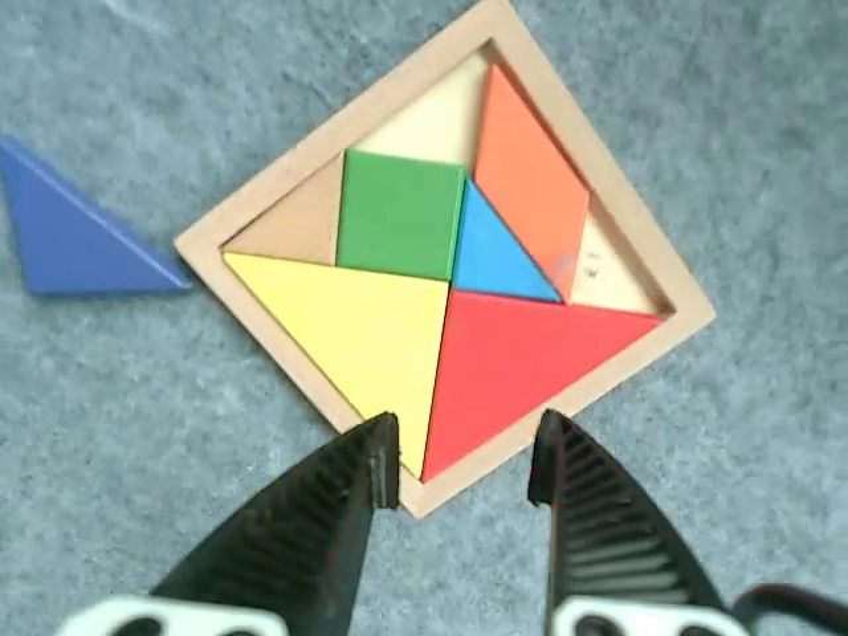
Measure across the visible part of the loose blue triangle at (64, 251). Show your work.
Actual size: about 3.3 cm
Opposite edges: (32, 293), (98, 208)
Size in the image = sqrt((98 - 32)^2 + (293 - 208)^2) = 108 px
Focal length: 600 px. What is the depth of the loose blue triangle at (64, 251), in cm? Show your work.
Distance = focal length * actual size / size in the image = 600 * 3.3 / 108 = 18.3 cm
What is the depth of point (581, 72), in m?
0.178
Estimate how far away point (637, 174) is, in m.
0.186
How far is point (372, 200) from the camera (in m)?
0.175
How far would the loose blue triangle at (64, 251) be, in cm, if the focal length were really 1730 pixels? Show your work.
Distance = focal length * actual size / size in the image = 1730 * 3.3 / 108 = 52.9 cm
